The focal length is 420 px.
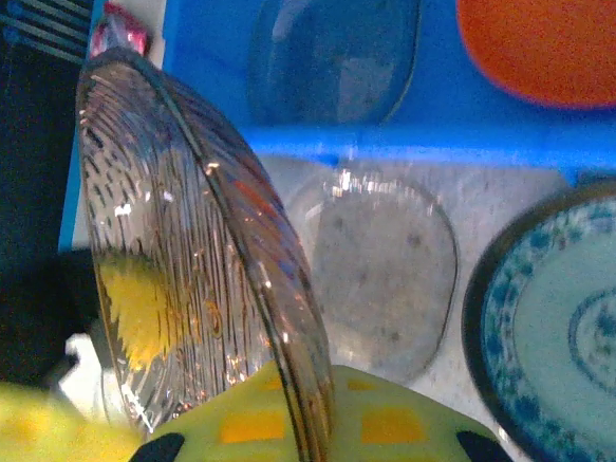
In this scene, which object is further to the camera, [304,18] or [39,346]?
[304,18]

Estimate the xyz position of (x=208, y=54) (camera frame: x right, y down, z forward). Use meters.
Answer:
(-0.074, -0.132, 0.310)

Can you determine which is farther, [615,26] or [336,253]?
[336,253]

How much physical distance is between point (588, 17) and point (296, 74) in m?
0.198

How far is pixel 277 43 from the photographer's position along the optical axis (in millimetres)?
335

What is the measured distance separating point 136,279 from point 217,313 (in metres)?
0.044

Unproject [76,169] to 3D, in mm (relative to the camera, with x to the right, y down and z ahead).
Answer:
(-364, -96, 651)

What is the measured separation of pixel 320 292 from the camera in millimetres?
314

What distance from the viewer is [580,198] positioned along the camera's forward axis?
0.200 meters

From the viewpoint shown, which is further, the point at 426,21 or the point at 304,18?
the point at 304,18

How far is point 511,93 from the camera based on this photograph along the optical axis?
232mm

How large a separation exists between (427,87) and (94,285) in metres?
0.224

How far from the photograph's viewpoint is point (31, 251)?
25.41 inches

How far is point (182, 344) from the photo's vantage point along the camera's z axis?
0.503 ft

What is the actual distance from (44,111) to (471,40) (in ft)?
2.070

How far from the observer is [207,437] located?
6.2cm

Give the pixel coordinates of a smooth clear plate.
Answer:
(333,50)

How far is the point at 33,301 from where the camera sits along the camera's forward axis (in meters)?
0.179

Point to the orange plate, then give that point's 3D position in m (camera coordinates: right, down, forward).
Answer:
(560, 34), at (0.132, -0.103, 0.213)
